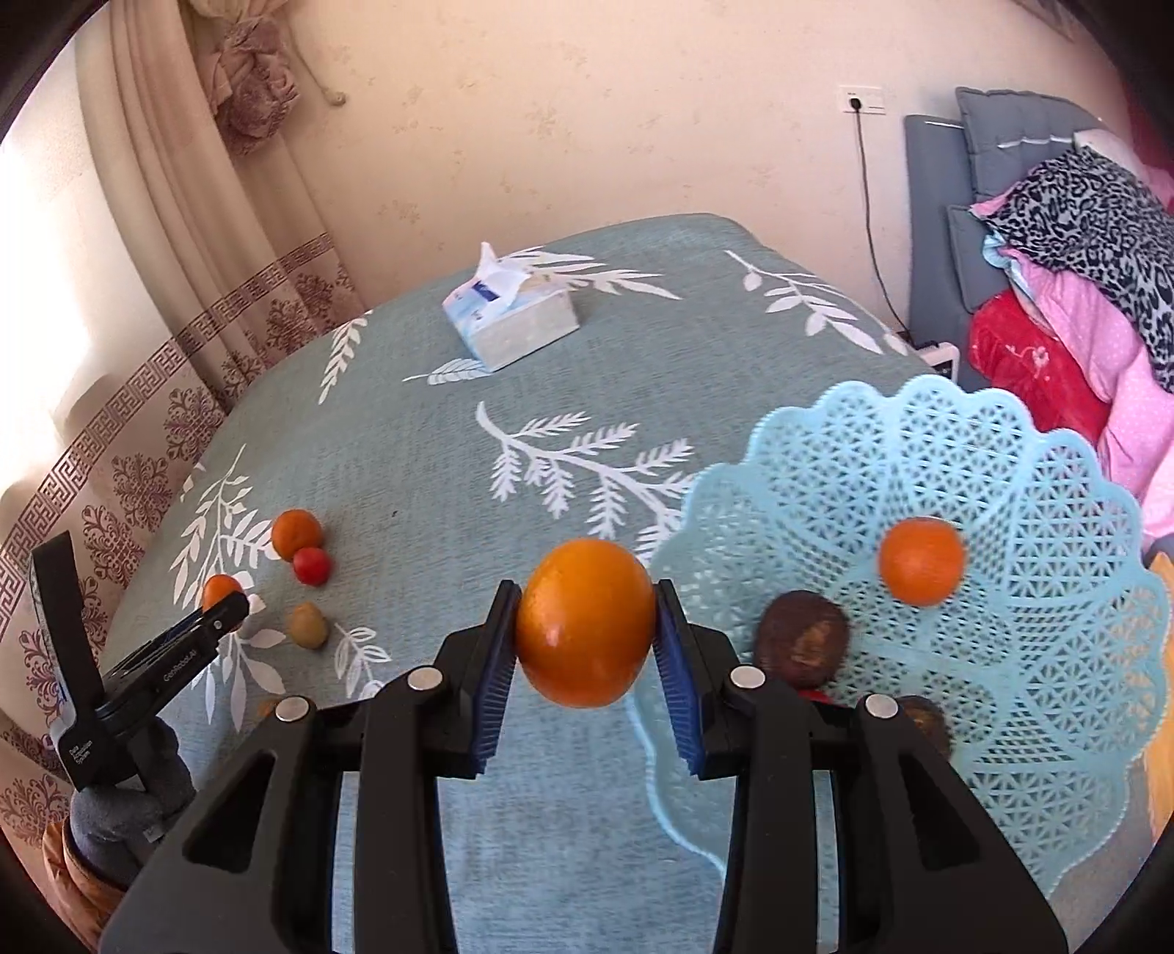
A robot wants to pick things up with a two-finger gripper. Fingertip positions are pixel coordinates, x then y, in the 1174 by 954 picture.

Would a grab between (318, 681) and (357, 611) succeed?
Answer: No

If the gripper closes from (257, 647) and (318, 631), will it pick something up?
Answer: No

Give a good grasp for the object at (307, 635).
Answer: [[298, 664], [335, 599]]

